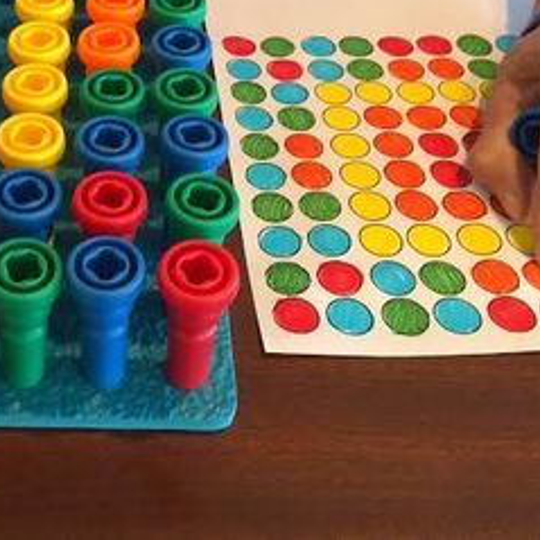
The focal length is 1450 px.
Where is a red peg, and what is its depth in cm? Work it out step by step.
Location: (195, 306)
Opposite edges: (186, 387), (202, 240)
Size in the image = √((202 - 186)² + (387 - 240)²) = 148 px
Physical size ≈ 4.8 cm
Distance from the camera = focal length · physical size / size in the image = 1450 · 4.8 / 148 = 47.0 cm
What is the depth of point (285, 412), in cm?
48.9
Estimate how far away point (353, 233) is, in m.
0.55
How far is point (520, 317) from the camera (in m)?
0.52
